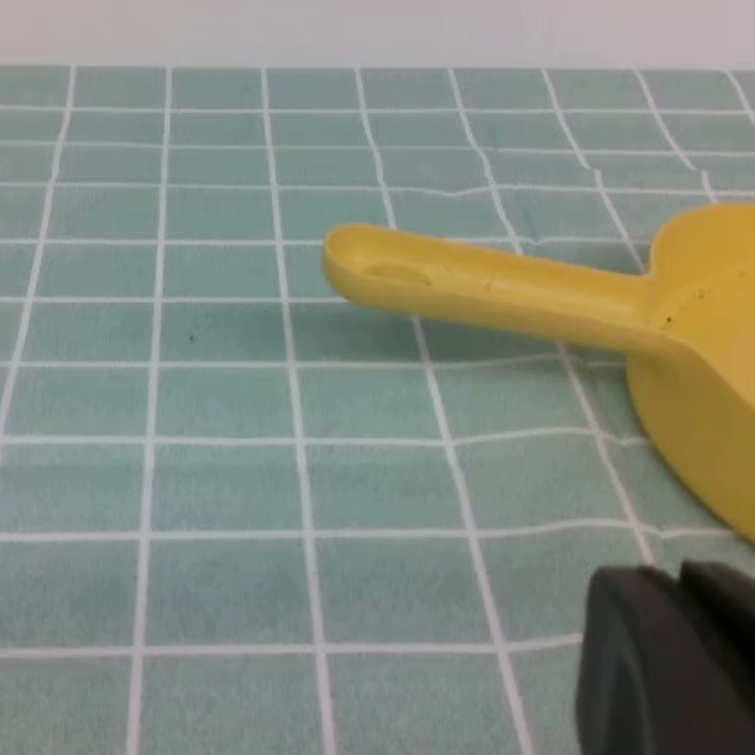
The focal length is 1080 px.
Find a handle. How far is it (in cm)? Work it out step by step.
Pixel: (399, 271)
Edges: (324, 257), (643, 318)
Size in pixels = sqrt((643 - 324)^2 + (318 - 257)^2) = 325 px
Physical size: about 10.4 cm
Depth = focal length * physical size / size in pixels = 1080 * 10.4 / 325 = 34.6 cm
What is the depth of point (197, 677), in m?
0.30
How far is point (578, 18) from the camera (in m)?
0.60
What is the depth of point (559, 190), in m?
0.51
